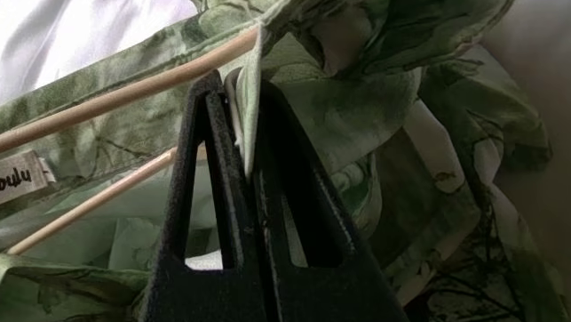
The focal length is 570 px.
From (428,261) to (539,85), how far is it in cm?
10.1

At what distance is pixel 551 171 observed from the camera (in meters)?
0.280

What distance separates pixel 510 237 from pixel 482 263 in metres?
0.015

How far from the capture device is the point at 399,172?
0.765ft

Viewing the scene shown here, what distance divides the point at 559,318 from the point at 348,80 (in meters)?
0.153

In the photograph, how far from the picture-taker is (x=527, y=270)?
0.246 m

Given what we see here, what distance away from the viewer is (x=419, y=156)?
0.232 metres

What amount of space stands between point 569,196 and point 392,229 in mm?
94

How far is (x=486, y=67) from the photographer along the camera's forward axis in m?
0.257

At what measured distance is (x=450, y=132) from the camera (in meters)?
0.242

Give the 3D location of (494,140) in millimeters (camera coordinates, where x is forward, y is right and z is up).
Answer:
(247, 82, 9)

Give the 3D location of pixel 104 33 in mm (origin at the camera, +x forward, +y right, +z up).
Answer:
(366, -122, 86)

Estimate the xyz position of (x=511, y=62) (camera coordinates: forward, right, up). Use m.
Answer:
(0.279, 0.101, 0.046)

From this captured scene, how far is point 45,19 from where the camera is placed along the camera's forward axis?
0.390 m

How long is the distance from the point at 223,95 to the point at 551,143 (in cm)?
20.5

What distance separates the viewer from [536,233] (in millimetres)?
287

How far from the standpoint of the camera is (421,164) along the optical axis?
23.3 cm
